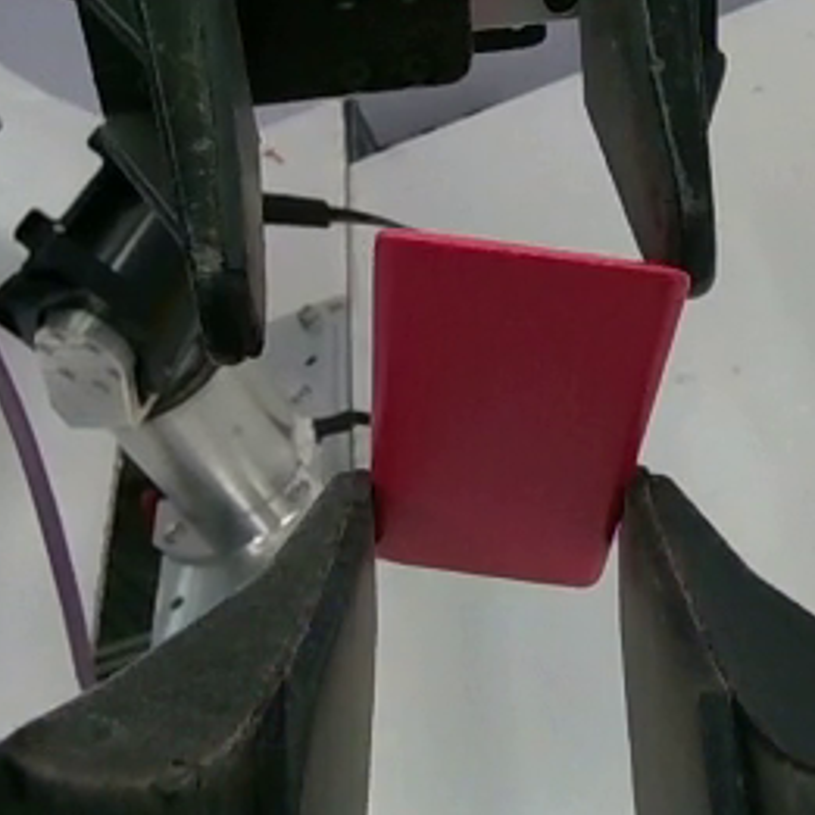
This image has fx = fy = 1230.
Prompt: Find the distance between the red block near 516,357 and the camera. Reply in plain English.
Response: The red block near 516,357 sits 12.8 centimetres from the camera.

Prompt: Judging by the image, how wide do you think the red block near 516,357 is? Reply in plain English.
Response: The estimated width of the red block near 516,357 is 3.0 centimetres.

